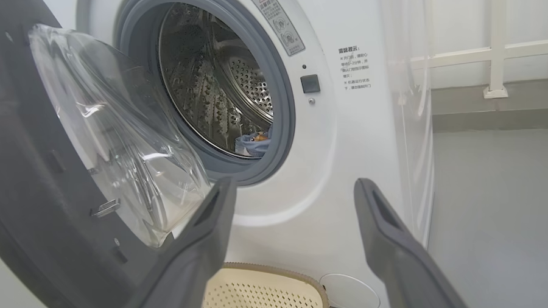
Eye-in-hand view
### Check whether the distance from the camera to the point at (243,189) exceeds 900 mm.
No

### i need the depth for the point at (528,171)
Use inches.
31.0 in

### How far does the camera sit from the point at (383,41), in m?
0.299 m

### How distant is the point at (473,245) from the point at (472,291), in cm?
12.7 cm

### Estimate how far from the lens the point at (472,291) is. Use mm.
548 mm

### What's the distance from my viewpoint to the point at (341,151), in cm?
38.3 cm

